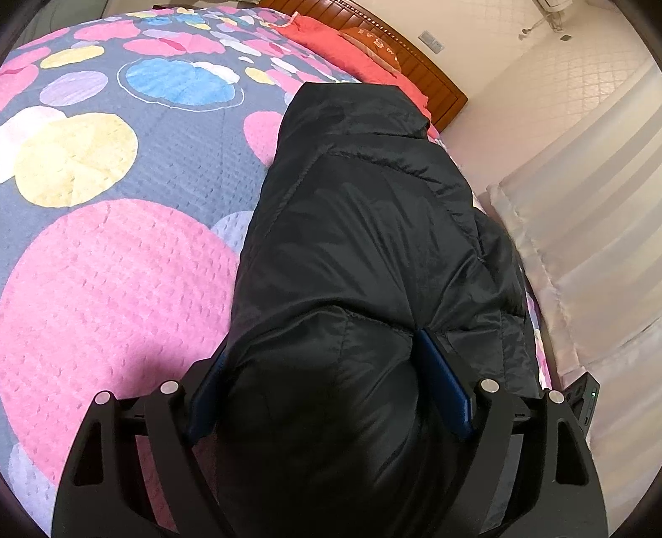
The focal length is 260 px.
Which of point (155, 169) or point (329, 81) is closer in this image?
point (155, 169)

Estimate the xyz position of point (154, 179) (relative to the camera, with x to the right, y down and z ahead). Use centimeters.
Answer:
(-11.5, -5.8, 13.2)

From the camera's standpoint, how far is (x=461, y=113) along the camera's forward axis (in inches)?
54.18

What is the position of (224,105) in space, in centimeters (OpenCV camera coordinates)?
(-11.4, -17.5, 22.0)

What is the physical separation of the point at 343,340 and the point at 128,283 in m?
0.106

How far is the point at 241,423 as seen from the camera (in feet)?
0.235

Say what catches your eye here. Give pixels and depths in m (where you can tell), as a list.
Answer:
- red pillow (329, 42)
- black padded jacket (363, 231): 0.096 m
- bed (99, 265)
- wooden headboard (417, 60): 1.157 m
- pale curtain (580, 231)

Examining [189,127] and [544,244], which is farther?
[544,244]

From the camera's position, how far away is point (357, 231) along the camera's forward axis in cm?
9.5

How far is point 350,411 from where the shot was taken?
70 mm

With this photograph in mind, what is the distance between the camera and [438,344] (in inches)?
3.54

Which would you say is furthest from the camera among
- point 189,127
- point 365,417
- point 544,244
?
point 544,244

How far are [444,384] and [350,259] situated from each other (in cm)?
5.5

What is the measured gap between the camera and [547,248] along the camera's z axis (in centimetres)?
64.9

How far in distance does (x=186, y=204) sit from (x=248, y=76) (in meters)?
0.295

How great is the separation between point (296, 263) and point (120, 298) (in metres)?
0.090

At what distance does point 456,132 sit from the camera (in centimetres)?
136.3

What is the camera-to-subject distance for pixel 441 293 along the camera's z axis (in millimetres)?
106
